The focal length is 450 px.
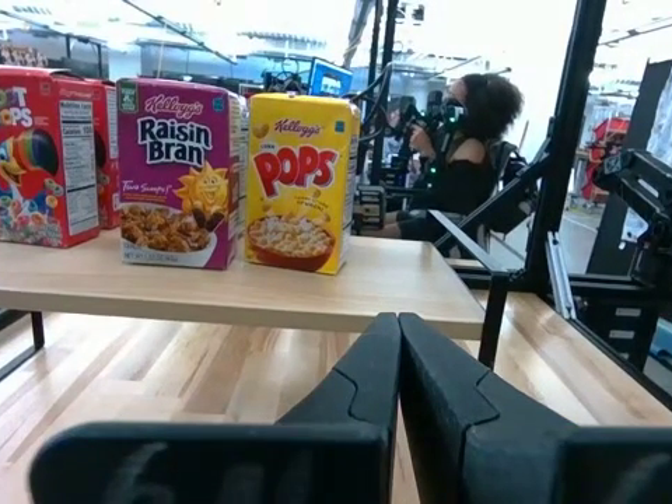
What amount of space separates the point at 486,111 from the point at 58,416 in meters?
1.86

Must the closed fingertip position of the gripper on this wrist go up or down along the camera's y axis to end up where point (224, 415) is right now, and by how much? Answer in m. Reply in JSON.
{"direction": "down", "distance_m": 0.124}

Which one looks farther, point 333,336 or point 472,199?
point 472,199

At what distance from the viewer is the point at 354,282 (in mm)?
327

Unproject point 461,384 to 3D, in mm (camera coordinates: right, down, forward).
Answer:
(19, 20, 68)

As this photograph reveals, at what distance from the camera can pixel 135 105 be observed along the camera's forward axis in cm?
29.8

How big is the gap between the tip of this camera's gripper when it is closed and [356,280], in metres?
0.22

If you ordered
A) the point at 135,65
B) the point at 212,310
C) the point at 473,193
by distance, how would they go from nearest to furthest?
the point at 212,310, the point at 473,193, the point at 135,65

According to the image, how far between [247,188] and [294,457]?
0.31 metres

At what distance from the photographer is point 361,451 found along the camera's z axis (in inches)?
1.36

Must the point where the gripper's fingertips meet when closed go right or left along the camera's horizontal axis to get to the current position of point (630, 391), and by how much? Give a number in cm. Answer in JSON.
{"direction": "right", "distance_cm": 31.0}

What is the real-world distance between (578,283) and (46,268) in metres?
0.78

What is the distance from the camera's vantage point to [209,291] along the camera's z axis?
28.8cm

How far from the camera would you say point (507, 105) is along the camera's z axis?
6.138ft

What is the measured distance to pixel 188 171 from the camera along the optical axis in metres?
0.31

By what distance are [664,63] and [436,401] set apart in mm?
3676

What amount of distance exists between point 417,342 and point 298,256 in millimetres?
255

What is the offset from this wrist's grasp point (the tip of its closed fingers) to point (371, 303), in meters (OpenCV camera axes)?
(0.007, 0.013, 0.180)

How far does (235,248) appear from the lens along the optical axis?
35.4 centimetres

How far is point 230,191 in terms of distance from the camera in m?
0.32

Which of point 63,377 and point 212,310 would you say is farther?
point 63,377

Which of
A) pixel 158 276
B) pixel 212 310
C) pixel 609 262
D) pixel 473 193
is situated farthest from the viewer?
pixel 609 262

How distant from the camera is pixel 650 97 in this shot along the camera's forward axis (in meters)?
2.92

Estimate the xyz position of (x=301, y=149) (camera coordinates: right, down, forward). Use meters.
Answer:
(-0.023, -0.071, 0.318)

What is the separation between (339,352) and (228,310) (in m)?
0.28

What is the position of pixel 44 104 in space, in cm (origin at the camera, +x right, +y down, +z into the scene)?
(-20.0, -10.2, 32.1)
